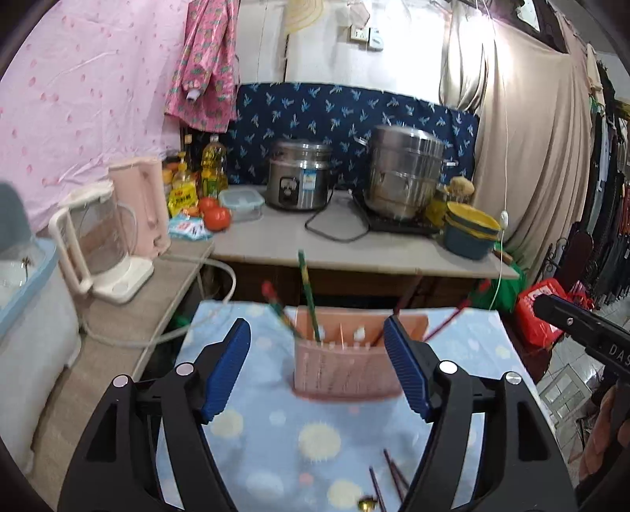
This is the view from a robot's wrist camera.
Q: depth of pixel x=223, y=126
(A) 7.5in
(B) 34.7in
(C) 16.1in
A: B
Q: Which one is closer to the lens, pixel x=493, y=203 or pixel x=393, y=286, in this image?
(A) pixel x=393, y=286
(B) pixel x=493, y=203
A: A
Q: For this image, determine the depth of pixel x=461, y=331.
(A) 10.9in
(B) 6.4in
(C) 18.6in
(D) 31.7in
A: C
